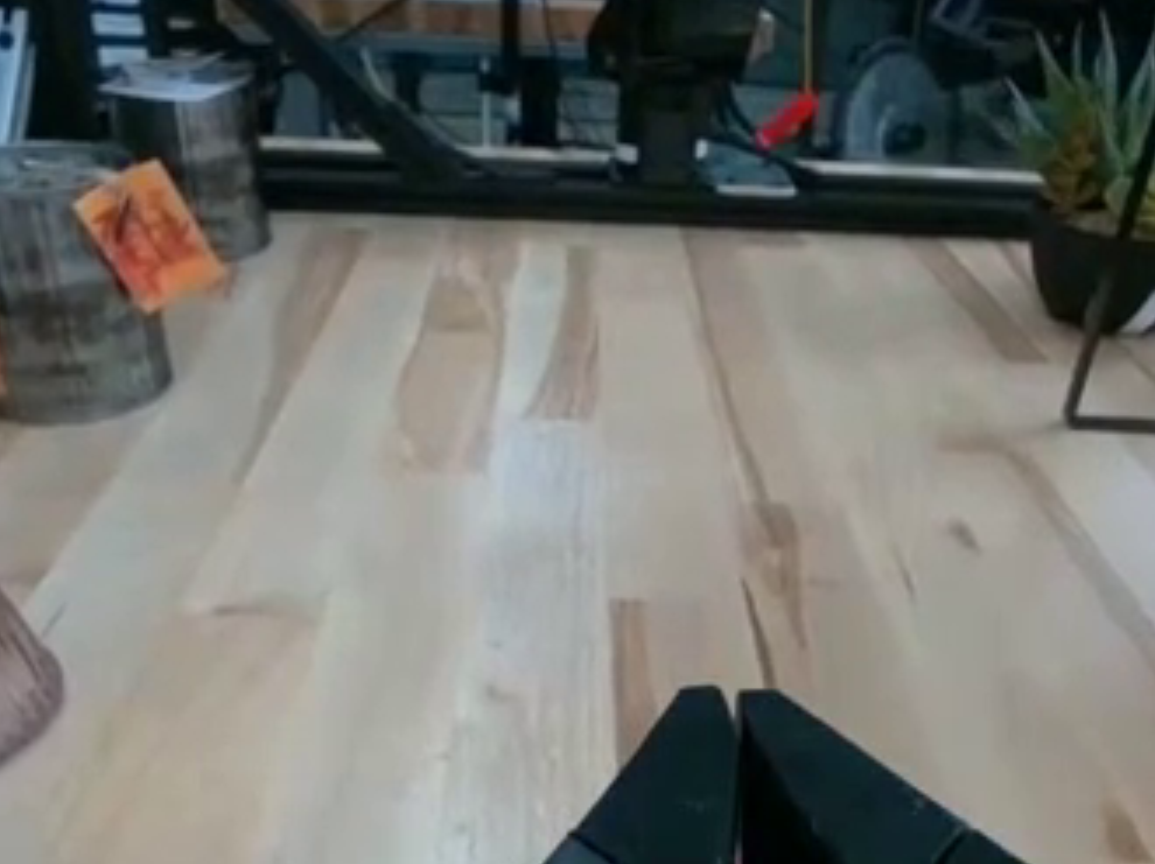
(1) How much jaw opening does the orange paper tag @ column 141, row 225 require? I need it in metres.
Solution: approximately 0.035 m
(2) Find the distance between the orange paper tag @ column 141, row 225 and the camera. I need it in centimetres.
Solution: approximately 42.4 cm
